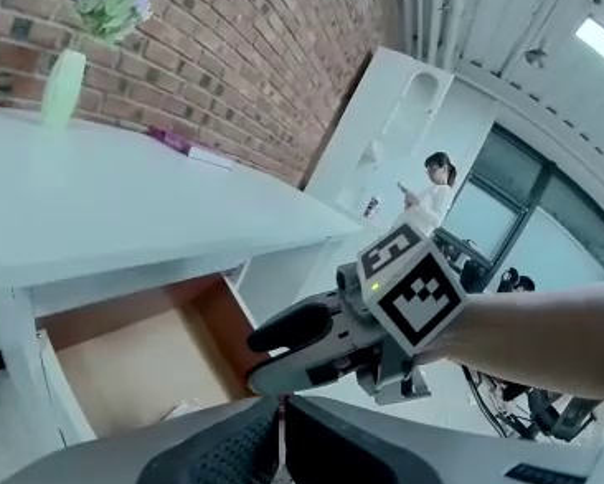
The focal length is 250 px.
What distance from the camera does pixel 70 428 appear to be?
124 millimetres

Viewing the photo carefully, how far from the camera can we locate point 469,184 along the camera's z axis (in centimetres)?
289.2

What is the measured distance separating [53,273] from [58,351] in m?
0.24

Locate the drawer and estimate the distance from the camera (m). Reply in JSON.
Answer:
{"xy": [139, 365], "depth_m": 0.291}

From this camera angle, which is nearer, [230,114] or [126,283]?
[126,283]

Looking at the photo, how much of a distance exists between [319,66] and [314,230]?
1275mm

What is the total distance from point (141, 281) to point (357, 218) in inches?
67.18

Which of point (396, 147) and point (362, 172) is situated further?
point (362, 172)

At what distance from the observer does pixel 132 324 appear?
321 mm

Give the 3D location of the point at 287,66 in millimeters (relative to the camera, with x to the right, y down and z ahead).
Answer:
(-54, -851, 1105)

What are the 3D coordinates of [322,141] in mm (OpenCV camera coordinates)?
(165, -784, 1907)

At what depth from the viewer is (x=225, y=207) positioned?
1.116 ft

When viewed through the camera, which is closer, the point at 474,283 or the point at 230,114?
the point at 230,114

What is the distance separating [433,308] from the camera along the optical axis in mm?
162

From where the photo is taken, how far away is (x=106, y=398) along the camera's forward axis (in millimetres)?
223

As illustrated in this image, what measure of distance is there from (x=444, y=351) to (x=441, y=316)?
0.272 ft

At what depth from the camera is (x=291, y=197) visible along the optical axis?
0.86 meters

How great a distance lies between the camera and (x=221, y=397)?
37.3 centimetres
